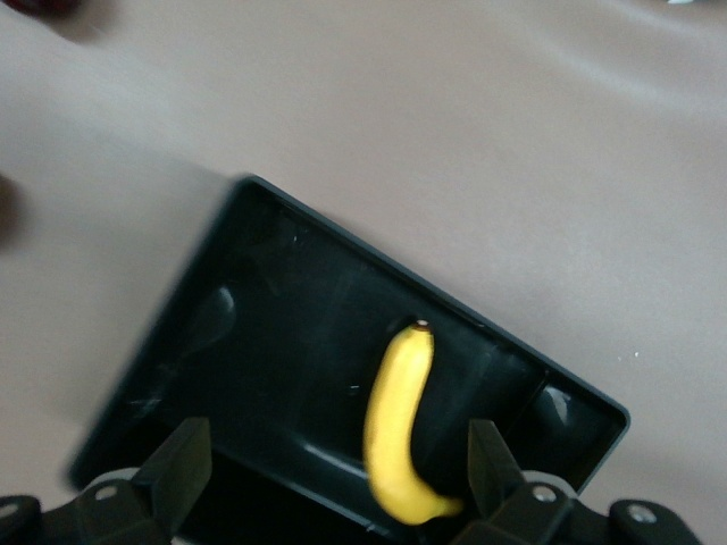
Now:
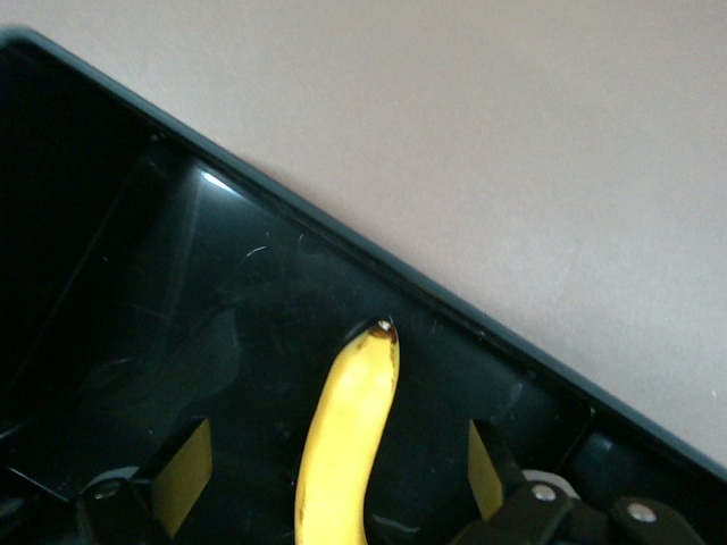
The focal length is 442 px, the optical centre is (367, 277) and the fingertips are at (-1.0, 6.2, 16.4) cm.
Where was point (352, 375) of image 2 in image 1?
[404, 354]
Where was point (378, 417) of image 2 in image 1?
[421, 379]
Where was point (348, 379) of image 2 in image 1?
[401, 357]
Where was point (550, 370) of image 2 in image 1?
[521, 348]
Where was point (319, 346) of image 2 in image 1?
[377, 335]
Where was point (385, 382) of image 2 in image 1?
[424, 358]
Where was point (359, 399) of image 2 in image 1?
[409, 369]
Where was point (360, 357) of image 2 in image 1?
[409, 343]
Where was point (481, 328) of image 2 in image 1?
[479, 322]
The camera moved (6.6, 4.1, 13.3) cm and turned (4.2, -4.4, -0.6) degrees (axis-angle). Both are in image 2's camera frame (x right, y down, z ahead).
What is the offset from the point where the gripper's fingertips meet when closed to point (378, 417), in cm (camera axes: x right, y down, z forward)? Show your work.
Same point in image 1: (421, 379)
Lens distortion: small
With the camera's turn undone = (421, 379) rotated by (-4.2, 4.4, 0.6) degrees = (456, 416)
Shift in x = 456 - 378 = 78 px
Pixels from centre = 456 - 367 = 89 px
Depth = (focal length × move right - pixels from centre × move ahead) / shift = (442 × 6.6 - 89 × 13.3) / 78 = (2917.2 - 1183.7) / 78 = 1733.5 / 78 = 22.2 cm
Right of the camera = (x - centre x) × depth / focal length = (378 - 367) × 22.2 / 442 = 0.6 cm
Down from the camera = (y - centre y) × depth / focal length = (417 - 277) × 22.2 / 442 = 7.0 cm
From the fingertips = (right, down, depth) - fingertips = (0.6, 7.0, 22.2) - (-1.0, 6.2, 16.4) = (1.6, 0.8, 5.8) cm
Between the fingers? no
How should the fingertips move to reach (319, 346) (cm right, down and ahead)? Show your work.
Same point in image 1: (377, 335)
Lens distortion: small
With the camera's turn undone = (377, 335) rotated by (-4.2, 4.4, 0.6) degrees = (411, 369)
Shift in x = 411 - 319 = 92 px
Pixels from centre = 411 - 367 = 44 px
Depth = (focal length × move right - pixels from centre × move ahead) / shift = (442 × 6.6 - 44 × 13.3) / 92 = (2917.2 - 585.2) / 92 = 2332 / 92 = 25.3 cm
Right of the camera = (x - centre x) × depth / focal length = (319 - 367) × 25.3 / 442 = -2.7 cm
Down from the camera = (y - centre y) × depth / focal length = (346 - 277) × 25.3 / 442 = 3.9 cm
From the fingertips = (right, down, depth) - fingertips = (-2.7, 3.9, 25.3) - (-1.0, 6.2, 16.4) = (-1.7, -2.3, 8.9) cm
Between the fingers? no
